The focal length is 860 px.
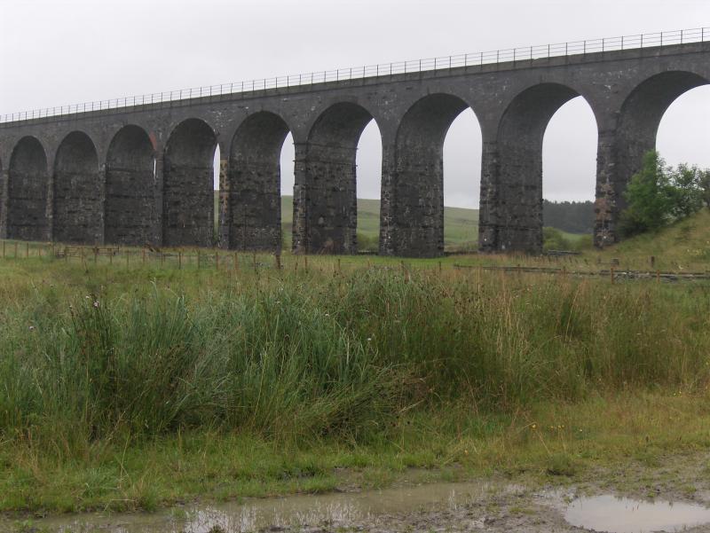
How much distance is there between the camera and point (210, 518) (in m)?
5.86

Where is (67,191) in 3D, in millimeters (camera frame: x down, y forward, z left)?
(-4834, 55281, 18399)

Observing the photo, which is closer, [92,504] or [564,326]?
[92,504]

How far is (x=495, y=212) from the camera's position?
35.2 metres

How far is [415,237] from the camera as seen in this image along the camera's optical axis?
38.4m

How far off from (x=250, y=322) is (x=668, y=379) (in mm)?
5102

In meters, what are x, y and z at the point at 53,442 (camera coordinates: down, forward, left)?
(1.40, 6.85, 2.39)

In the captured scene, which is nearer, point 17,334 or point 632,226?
point 17,334

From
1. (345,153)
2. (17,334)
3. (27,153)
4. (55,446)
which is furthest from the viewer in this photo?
(27,153)

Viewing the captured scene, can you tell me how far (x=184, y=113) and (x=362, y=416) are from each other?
40717 millimetres

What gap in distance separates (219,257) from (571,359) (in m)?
20.9

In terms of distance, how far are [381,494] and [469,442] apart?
1528mm

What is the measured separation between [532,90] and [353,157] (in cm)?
1130

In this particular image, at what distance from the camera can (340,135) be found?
4216cm

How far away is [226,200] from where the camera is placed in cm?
4475

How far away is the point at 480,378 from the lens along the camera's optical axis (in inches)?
361

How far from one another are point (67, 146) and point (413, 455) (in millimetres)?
51602

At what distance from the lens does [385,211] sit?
126 ft

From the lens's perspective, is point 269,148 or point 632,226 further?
point 269,148

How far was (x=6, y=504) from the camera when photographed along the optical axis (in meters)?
5.96

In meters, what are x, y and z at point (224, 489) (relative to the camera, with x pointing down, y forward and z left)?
(1.65, 6.39, 0.96)

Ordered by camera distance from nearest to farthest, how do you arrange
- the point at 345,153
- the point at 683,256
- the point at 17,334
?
the point at 17,334, the point at 683,256, the point at 345,153

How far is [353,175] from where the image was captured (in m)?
42.7
